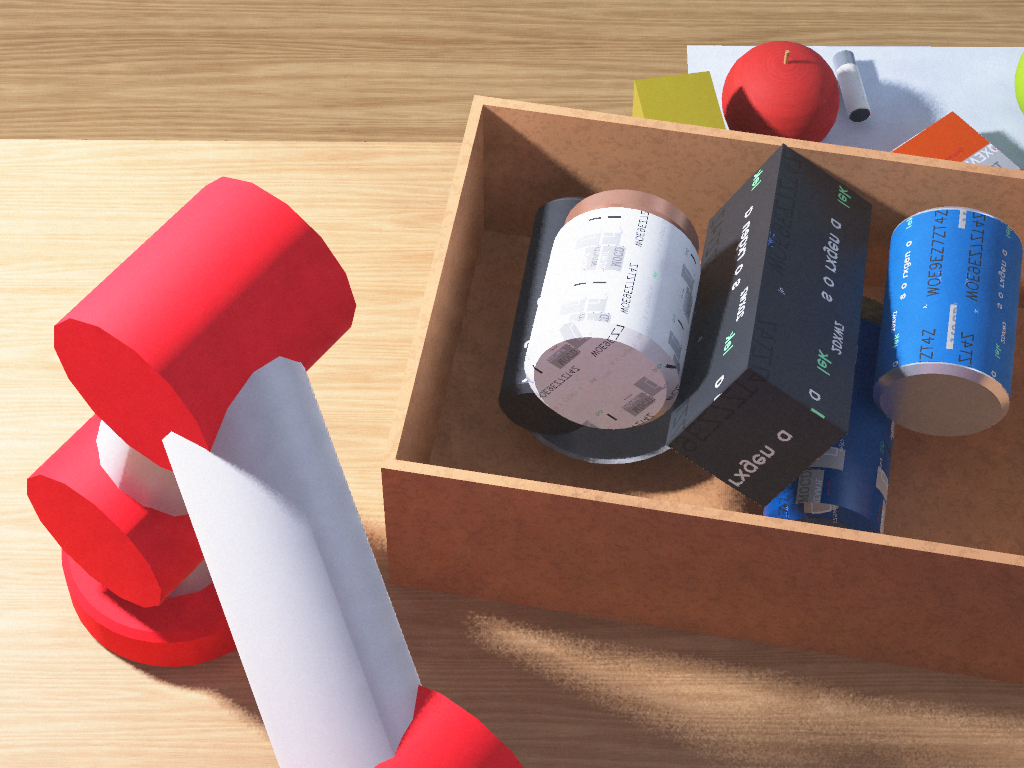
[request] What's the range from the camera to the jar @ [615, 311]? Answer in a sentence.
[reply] The image puts the jar @ [615, 311] at a depth of 126cm.
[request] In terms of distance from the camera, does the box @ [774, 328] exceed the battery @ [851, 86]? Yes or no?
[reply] No
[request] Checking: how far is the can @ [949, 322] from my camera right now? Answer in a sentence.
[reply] Seen from the camera, the can @ [949, 322] lies at a depth of 131cm.
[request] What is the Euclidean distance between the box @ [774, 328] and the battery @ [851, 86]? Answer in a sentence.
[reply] The box @ [774, 328] and the battery @ [851, 86] sit about 34cm from each other.
